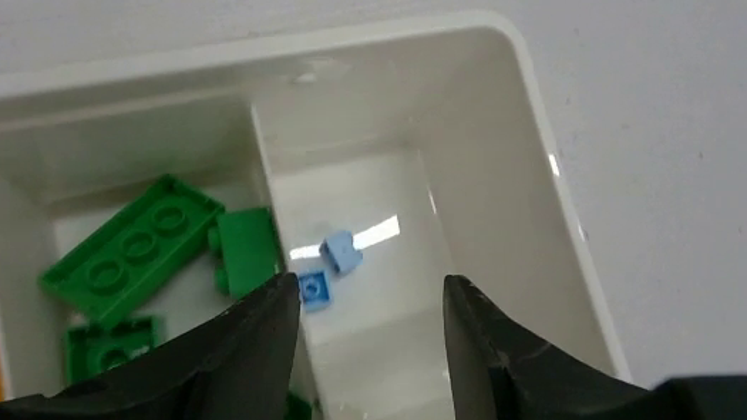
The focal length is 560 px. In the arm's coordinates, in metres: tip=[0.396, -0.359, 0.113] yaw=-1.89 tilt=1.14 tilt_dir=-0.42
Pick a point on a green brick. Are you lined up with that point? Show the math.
Green brick: pixel (107, 276)
Going straight down, the gripper lands at: (340, 317)
Gap right in the image: about -0.088 m
Gap up in the image: about 0.011 m
Image right, in the arm's axes = (cos(yaw), sin(yaw)) = (cos(-1.89), sin(-1.89)) = (-0.314, -0.949)
Image up, in the arm's axes = (-sin(yaw), cos(yaw)) = (0.949, -0.314)
Move = gap right * image right + gap up * image up = -0.088 * (-0.314, -0.949) + 0.011 * (0.949, -0.314) = (0.038, 0.080) m
New position = tip + move = (0.396, -0.359) + (0.038, 0.080) = (0.434, -0.279) m
Distance to move = sqrt(0.038^2 + 0.080^2) = 0.089 m
Lined up (within 0.02 m)? 0.089 >= 0.02, so no
